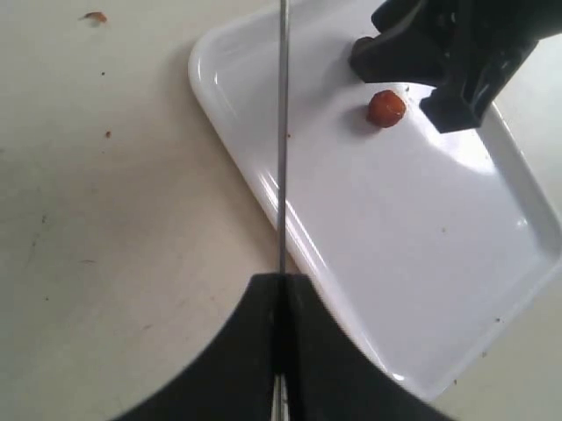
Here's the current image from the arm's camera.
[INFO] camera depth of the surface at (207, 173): 0.247m
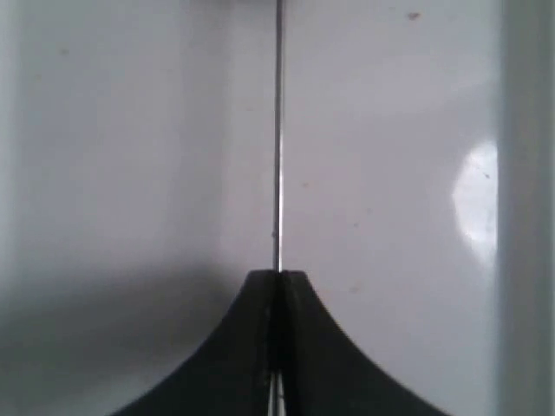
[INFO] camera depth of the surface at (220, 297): 0.127m
